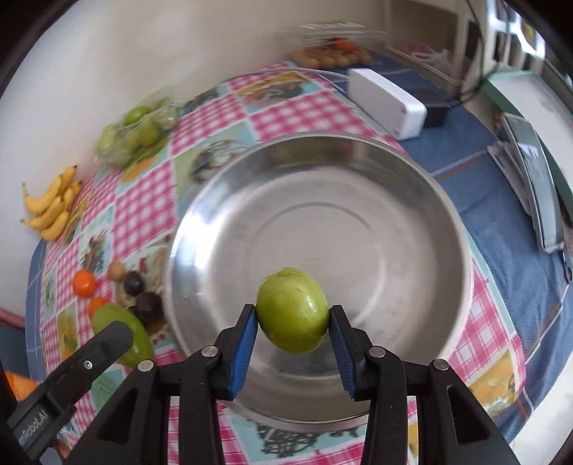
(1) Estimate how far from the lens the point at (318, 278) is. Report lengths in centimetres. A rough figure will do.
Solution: Around 17 centimetres.
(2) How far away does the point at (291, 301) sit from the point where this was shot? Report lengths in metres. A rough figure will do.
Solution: The camera is 0.11 metres from the point at (291, 301).
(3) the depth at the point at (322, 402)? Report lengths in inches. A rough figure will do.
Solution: Depth: 5 inches.
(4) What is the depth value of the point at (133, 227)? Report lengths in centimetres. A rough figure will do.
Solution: Maybe 24 centimetres.
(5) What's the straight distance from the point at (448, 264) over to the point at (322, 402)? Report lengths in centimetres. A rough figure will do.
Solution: 13 centimetres
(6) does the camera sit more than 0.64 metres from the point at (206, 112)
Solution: No
